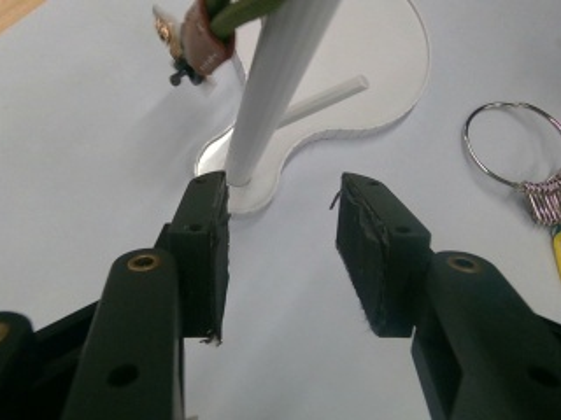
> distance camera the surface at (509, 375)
2.0 in
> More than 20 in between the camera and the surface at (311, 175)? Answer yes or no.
No
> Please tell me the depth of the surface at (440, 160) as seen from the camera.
12.4 in
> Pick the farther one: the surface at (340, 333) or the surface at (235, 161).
The surface at (340, 333)
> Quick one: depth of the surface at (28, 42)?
10.0 in
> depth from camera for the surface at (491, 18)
14.5 in
